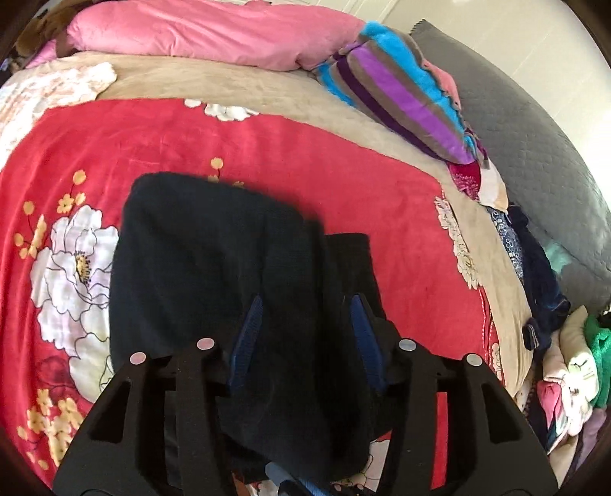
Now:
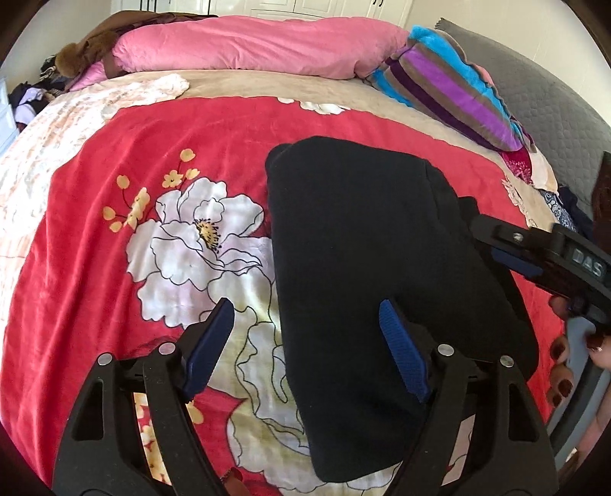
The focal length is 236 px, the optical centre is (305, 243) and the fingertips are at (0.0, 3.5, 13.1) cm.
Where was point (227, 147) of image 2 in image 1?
[111, 169]
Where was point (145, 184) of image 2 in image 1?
[44, 210]
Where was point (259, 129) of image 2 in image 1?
[149, 144]
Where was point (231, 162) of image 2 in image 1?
[112, 187]
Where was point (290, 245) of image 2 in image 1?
[115, 295]
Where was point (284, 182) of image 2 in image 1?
[127, 226]
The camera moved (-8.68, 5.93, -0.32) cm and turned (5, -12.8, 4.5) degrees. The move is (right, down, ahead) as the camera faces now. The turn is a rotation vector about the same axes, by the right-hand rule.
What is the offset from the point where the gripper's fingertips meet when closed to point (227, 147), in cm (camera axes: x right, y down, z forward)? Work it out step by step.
Same point in image 1: (111, 169)
Lens distortion: too large to triangulate
Depth by eye ≈ 24.4 cm
Right of the camera ≈ -9.0 cm
Down from the camera ≈ -11.0 cm
From the fingertips = (right, down, depth) − fingertips = (-9.0, -11.0, 24.4) − (0.0, 3.5, 13.1) = (-9.0, -14.5, 11.3) cm
If I closed now, would that point be between the fingertips? no
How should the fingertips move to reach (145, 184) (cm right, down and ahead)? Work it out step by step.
Same point in image 1: (44, 210)
Lens distortion: too large to triangulate
Depth by eye ≈ 19.4 cm
Right of the camera ≈ -16.3 cm
Down from the camera ≈ -6.0 cm
From the fingertips = (right, down, depth) − fingertips = (-16.3, -6.0, 19.4) − (0.0, 3.5, 13.1) = (-16.3, -9.5, 6.3) cm
If I closed now, would that point be between the fingertips? no
